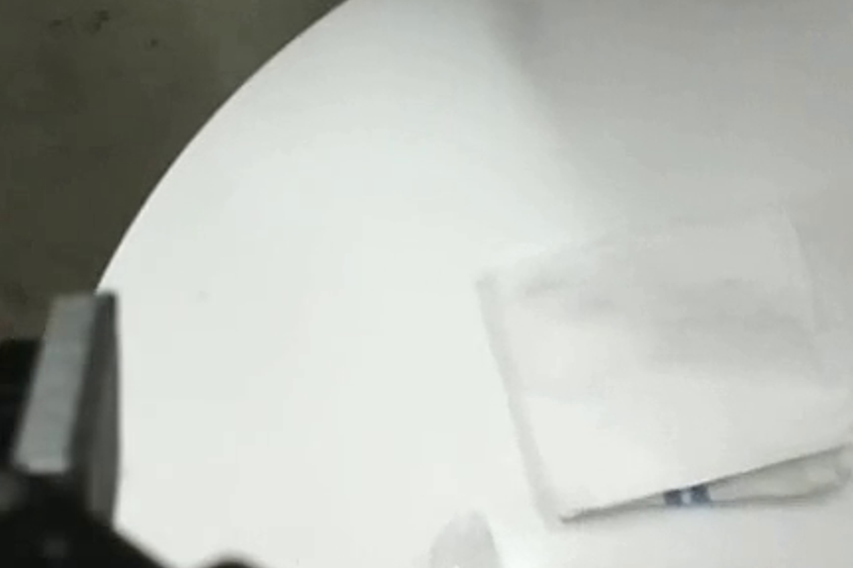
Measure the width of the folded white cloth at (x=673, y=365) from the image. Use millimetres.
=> 193
